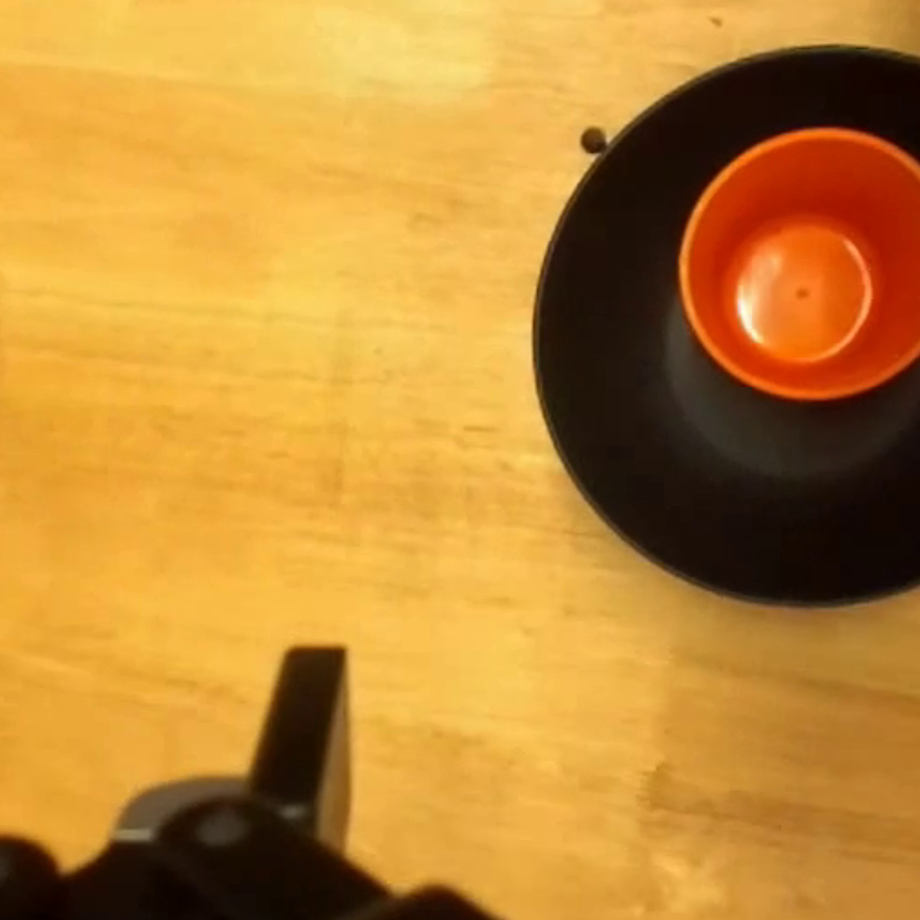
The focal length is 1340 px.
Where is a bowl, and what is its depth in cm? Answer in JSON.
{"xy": [825, 539], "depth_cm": 46.0}
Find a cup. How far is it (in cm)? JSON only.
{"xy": [820, 256], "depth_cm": 46.1}
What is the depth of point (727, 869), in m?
0.508
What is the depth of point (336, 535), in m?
0.525
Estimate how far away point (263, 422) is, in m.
0.526
